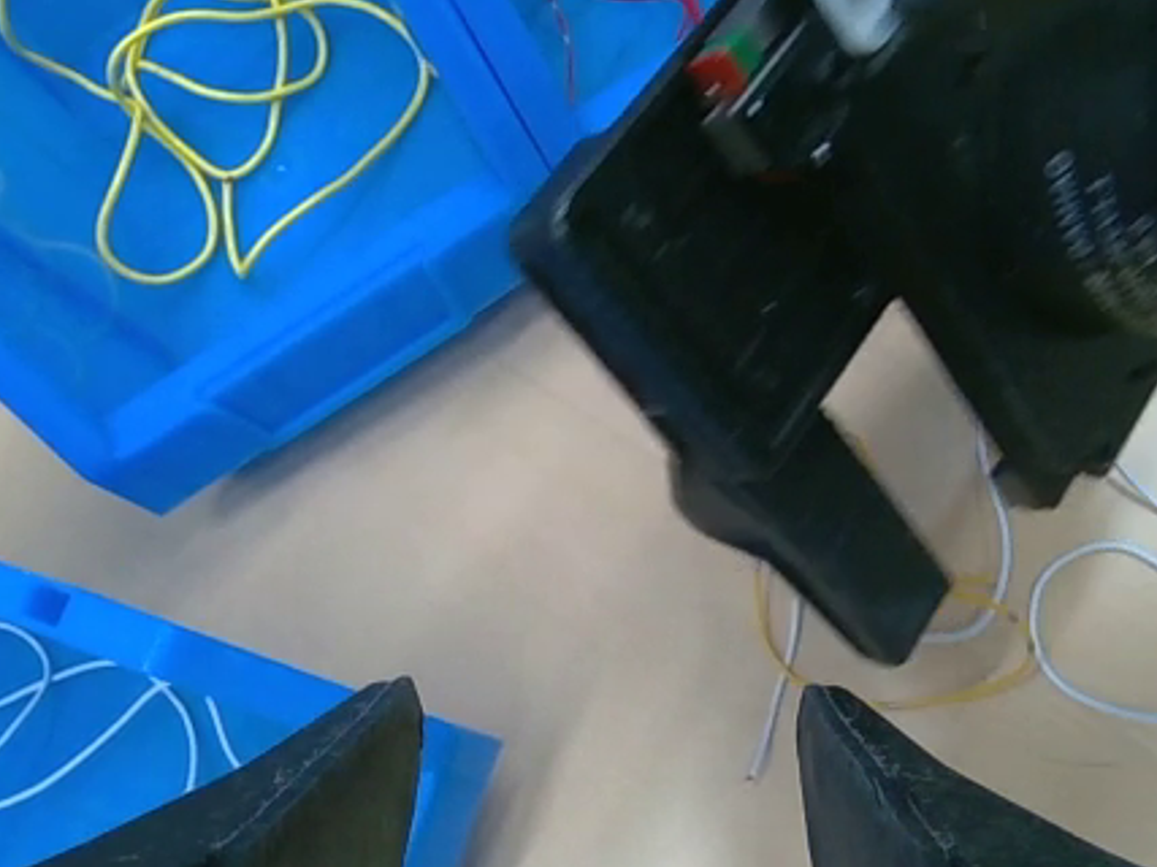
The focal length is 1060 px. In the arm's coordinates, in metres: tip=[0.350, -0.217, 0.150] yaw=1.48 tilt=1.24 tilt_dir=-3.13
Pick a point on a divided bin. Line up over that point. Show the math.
Divided bin: at (261, 383)
Going straight down, the gripper lands at: (771, 813)
Offset right in the image ≈ -0.127 m
Offset up in the image ≈ 0.114 m
Image right, in the arm's axes = (cos(yaw), sin(yaw)) = (cos(1.48), sin(1.48)) = (0.091, 0.996)
Image up, in the arm's axes = (-sin(yaw), cos(yaw)) = (-0.996, 0.091)
Move = offset right × image right + offset up × image up = -0.127 × (0.091, 0.996) + 0.114 × (-0.996, 0.091) = (-0.125, -0.116) m
Goal = tip + move = (0.350, -0.217) + (-0.125, -0.116) = (0.225, -0.333) m
Distance to move = √((-0.125)² + (-0.116)²) = 0.171 m
Lined up before the move (within 0.02 m)? 0.171 ≥ 0.02, so no
